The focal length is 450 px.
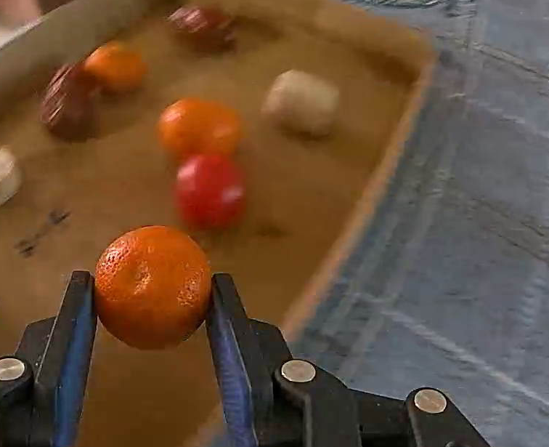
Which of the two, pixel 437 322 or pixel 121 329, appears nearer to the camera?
pixel 121 329

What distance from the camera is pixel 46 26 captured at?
0.220 metres

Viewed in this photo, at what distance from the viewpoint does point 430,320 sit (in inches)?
7.05

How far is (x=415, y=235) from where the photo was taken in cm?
20.3

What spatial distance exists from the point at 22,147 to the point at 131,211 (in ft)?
0.248

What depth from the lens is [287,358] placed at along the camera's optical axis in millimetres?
94

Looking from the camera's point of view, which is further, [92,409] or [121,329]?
[92,409]

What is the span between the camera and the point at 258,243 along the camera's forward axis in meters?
0.187

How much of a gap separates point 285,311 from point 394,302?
0.156ft

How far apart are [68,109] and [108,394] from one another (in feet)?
0.432

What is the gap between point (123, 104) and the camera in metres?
0.225

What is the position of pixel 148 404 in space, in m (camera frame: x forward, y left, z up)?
(0.145, 0.041, -0.065)

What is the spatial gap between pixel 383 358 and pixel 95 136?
171mm

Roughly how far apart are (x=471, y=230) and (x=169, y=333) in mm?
161

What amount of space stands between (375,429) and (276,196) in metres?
0.135

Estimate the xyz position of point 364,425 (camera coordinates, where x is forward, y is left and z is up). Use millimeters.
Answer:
(79, -19, -38)

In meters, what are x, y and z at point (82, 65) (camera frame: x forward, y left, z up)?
(0.207, 0.098, 0.083)

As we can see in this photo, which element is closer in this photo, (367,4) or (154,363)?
(154,363)

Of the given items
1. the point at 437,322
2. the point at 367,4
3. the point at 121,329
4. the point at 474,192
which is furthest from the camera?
the point at 367,4

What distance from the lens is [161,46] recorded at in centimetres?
25.9

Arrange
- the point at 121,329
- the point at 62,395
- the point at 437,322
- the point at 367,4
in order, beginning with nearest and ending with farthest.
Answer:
the point at 62,395 < the point at 121,329 < the point at 437,322 < the point at 367,4

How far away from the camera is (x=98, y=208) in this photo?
7.33 inches

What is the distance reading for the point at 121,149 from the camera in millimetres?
207
